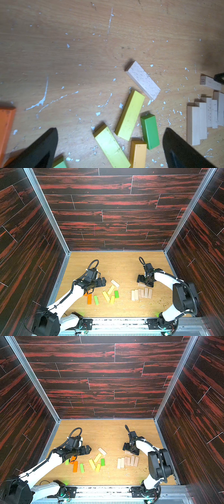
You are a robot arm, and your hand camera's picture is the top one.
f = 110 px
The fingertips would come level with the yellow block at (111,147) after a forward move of 0.058 metres.
